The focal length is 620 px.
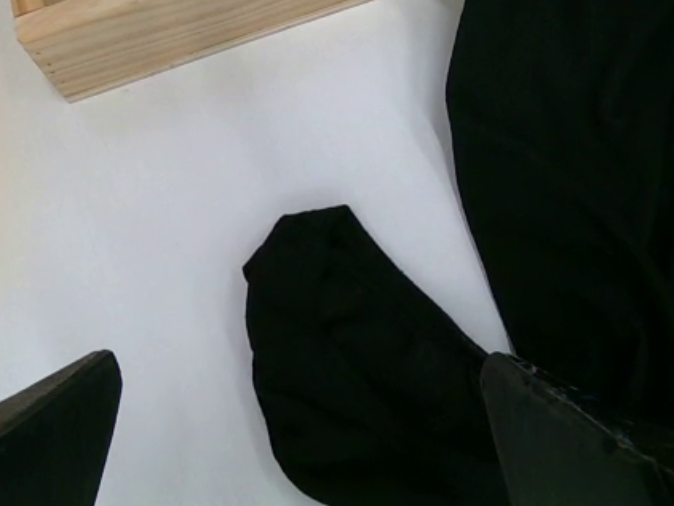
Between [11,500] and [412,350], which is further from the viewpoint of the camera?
[412,350]

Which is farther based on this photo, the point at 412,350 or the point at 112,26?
the point at 112,26

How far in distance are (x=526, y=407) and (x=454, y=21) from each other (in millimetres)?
274

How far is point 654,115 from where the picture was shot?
297mm

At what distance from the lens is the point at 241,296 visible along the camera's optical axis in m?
0.30

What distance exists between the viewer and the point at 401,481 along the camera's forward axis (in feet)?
0.83

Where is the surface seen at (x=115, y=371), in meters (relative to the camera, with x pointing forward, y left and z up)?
(0.144, 0.053, -0.028)

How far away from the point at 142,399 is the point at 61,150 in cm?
14.7

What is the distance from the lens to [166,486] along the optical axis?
0.27 meters

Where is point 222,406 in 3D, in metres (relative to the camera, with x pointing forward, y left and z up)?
(0.283, 0.053, -0.071)

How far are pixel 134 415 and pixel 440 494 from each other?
14.3 centimetres

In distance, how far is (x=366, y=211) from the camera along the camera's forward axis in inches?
12.30

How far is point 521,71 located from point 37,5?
0.24 m

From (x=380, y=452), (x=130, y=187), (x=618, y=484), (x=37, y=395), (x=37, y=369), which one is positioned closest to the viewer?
(x=618, y=484)

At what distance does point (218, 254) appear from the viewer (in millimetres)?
310

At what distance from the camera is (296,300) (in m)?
0.29

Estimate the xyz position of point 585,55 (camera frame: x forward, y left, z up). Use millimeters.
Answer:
(302, -117, 93)

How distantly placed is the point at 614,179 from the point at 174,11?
0.23 m

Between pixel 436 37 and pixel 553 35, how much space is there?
0.07m

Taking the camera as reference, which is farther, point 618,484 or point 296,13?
point 296,13

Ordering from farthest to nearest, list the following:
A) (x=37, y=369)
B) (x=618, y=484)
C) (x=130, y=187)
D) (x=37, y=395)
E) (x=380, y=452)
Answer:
(x=130, y=187)
(x=37, y=369)
(x=380, y=452)
(x=37, y=395)
(x=618, y=484)

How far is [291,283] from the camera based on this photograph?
11.36 inches

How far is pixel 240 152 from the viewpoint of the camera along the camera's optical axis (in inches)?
12.94
